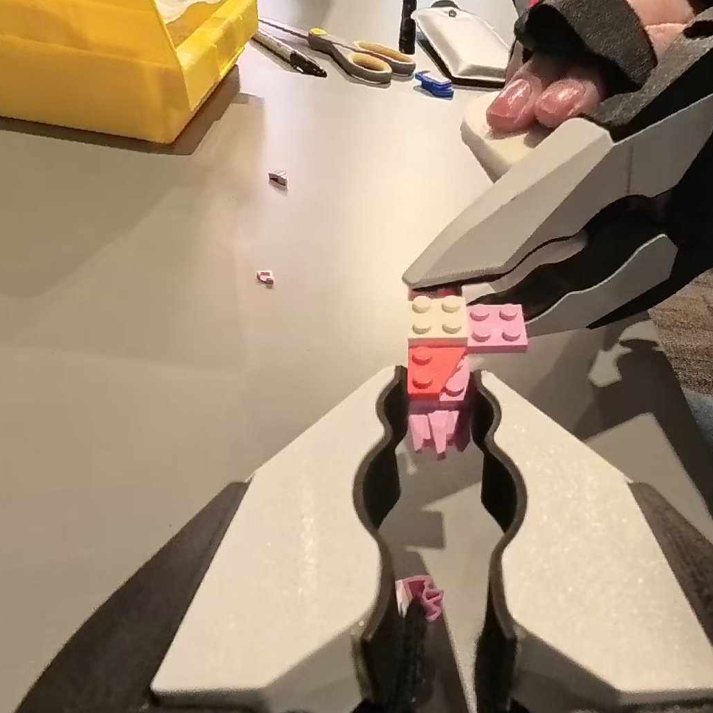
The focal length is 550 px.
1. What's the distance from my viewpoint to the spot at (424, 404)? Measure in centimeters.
approximately 13.8 centimeters
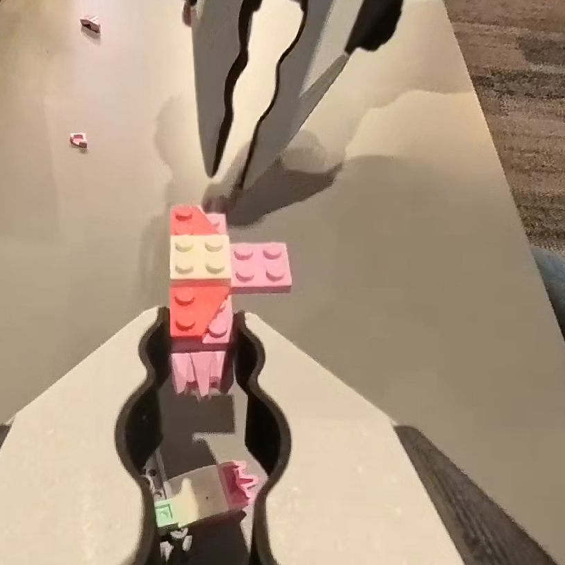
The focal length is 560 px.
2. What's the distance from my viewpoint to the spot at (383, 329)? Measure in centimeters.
approximately 24.2 centimeters
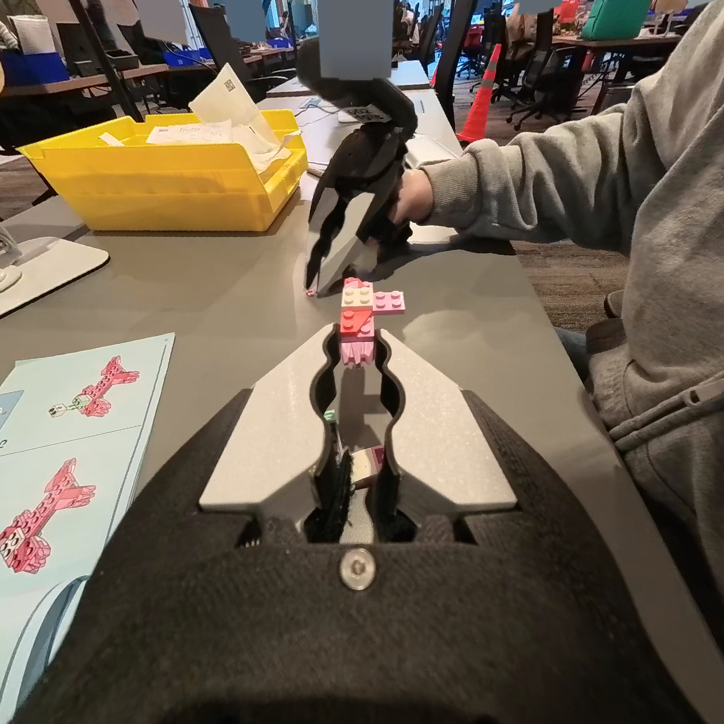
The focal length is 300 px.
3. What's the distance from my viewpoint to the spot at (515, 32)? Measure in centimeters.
approximately 353.2 centimeters
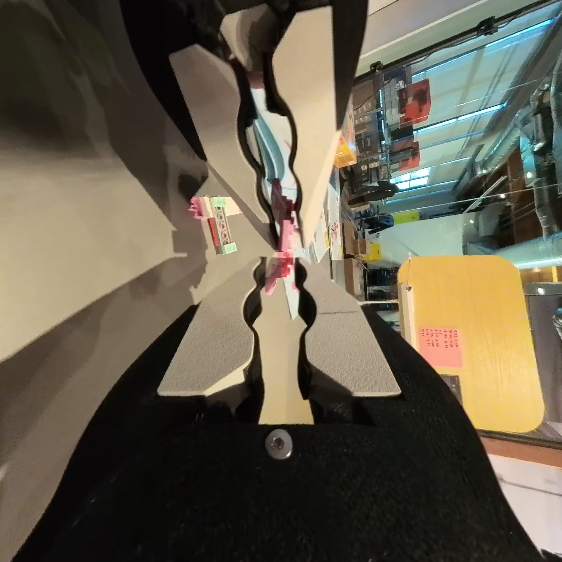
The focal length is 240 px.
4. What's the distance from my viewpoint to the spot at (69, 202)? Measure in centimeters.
approximately 11.8 centimeters
